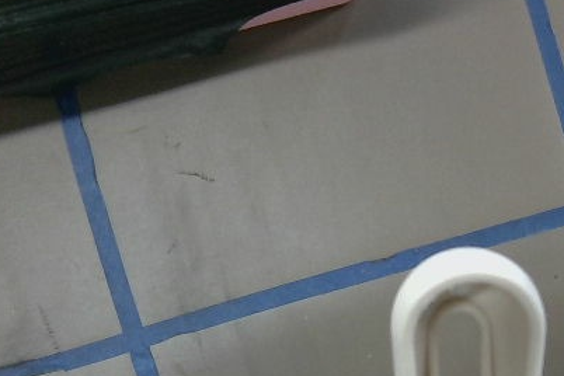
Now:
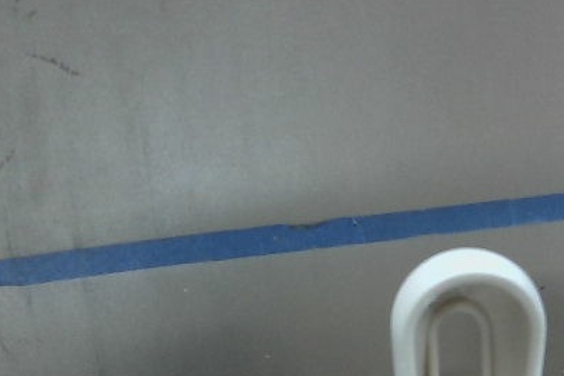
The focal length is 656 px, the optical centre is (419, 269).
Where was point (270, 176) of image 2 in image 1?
[353, 228]
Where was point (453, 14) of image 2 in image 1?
[462, 98]
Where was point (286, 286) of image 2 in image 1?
[376, 304]
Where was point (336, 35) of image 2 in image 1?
[384, 126]
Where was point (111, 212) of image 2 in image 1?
[248, 271]
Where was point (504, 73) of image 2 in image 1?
[503, 132]
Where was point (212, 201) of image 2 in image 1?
[316, 252]
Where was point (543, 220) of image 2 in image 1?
[549, 229]
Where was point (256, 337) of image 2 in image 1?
[360, 343]
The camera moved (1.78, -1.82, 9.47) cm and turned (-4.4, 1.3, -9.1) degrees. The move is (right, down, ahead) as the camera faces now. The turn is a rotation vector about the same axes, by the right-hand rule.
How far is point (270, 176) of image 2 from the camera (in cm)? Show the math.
Same point in image 1: (353, 228)
Lens distortion: small
With the camera's turn undone = (353, 228) rotated by (4.4, -1.3, 9.1) degrees = (349, 166)
Shift in x = 349 − 270 = 79 px
Pixels from centre = 349 − 419 = -70 px
Depth = (focal length × move right − pixels from centre × move ahead) ÷ shift = (656 × 1.78 − (-70) × 9.47) ÷ 79 = (1167.68 − (-662.9)) ÷ 79 = 1830.58 ÷ 79 = 23.2 cm
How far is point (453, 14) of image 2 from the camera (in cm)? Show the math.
Same point in image 1: (462, 98)
Lens distortion: small
With the camera's turn undone = (462, 98) rotated by (4.4, -1.3, 9.1) degrees = (479, 52)
Shift in y = 52 − 14 = 38 px
Pixels from centre = 52 − 269 = -217 px
Depth = (focal length × move down − pixels from centre × move ahead) ÷ shift = (656 × (-1.82) − (-217) × 9.47) ÷ 38 = (-1193.92 − (-2054.99)) ÷ 38 = 861.07 ÷ 38 = 22.7 cm
